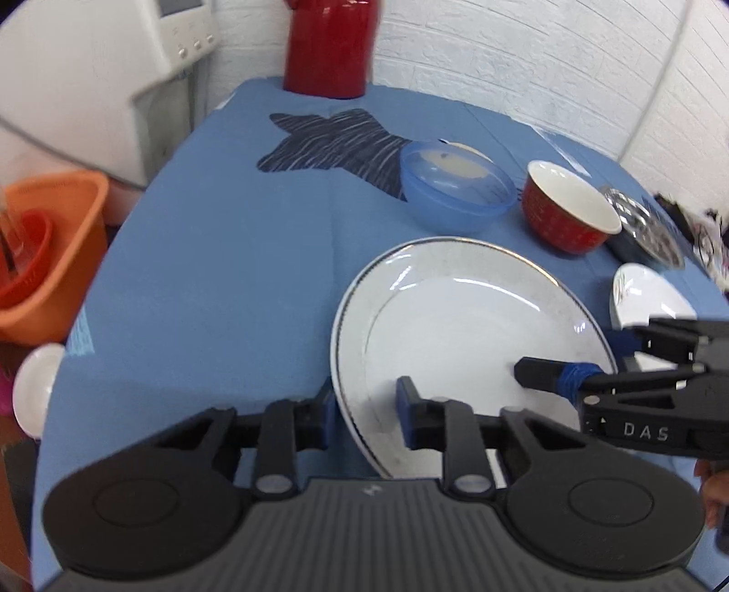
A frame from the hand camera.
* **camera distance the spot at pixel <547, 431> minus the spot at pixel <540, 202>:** -18.1 cm
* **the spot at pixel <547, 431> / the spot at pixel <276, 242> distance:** 20.5 cm
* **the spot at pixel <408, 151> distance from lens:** 26.7 cm
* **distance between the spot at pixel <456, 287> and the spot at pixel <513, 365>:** 6.1 cm
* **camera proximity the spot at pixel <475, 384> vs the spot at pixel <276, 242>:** The spot at pixel <475, 384>
